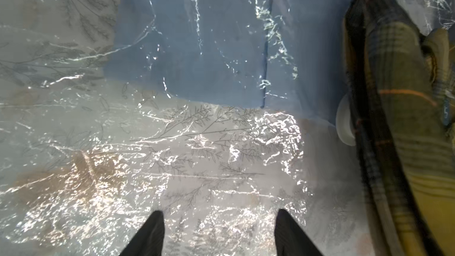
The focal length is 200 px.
Question: What depth would a depth sensor at the camera report for the pale blue garment at [234, 4]? Roughly is fine.
Answer: Depth: 192 mm.

Question: For alignment with the pale blue garment at [234, 4], how should the TCP move across and up or down in its own frame? Roughly is fine.
Answer: The move is 18 mm to the right and 82 mm up.

